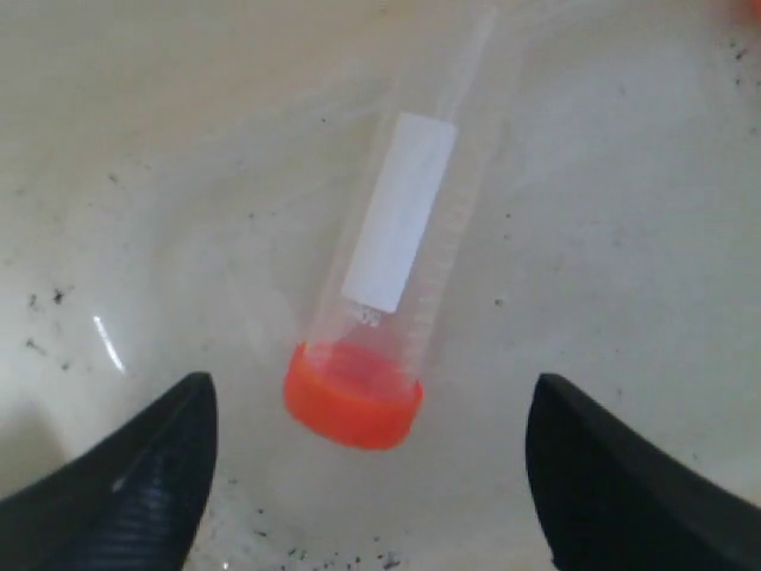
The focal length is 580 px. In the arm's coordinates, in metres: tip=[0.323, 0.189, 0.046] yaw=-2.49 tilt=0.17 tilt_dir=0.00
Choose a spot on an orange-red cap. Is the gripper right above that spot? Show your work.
Orange-red cap: at (354, 397)
Spot straight below the gripper: (395, 336)
Gap right in the image ≈ -0.006 m
Gap up in the image ≈ -0.003 m
Image right, in the arm's axes = (cos(yaw), sin(yaw)) = (cos(-2.49), sin(-2.49)) = (-0.795, -0.606)
Image up, in the arm's axes = (-sin(yaw), cos(yaw)) = (0.606, -0.795)
Move = gap right × image right + gap up × image up = -0.006 × (-0.795, -0.606) + (-0.003) × (0.606, -0.795) = (0.003, 0.006) m
Target = tip + move = (0.323, 0.189) + (0.003, 0.006) = (0.326, 0.195) m
Distance to move = √(0.003² + 0.006²) = 0.007 m
Lined up (within 0.02 m)? 0.007 < 0.02, so yes
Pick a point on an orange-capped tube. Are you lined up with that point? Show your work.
Orange-capped tube: at (429, 143)
Spot straight below the gripper: (395, 336)
Gap right in the image ≈ 0.006 m
Gap up in the image ≈ 0.053 m
Image right, in the arm's axes = (cos(yaw), sin(yaw)) = (cos(-2.49), sin(-2.49)) = (-0.795, -0.606)
Image up, in the arm's axes = (-sin(yaw), cos(yaw)) = (0.606, -0.795)
Move = gap right × image right + gap up × image up = 0.006 × (-0.795, -0.606) + 0.053 × (0.606, -0.795) = (0.027, -0.046) m
Target = tip + move = (0.323, 0.189) + (0.027, -0.046) = (0.350, 0.143) m
Distance to move = √(0.027² + (-0.046)²) = 0.053 m
Lined up (within 0.02 m)? 0.053 ≥ 0.02, so no
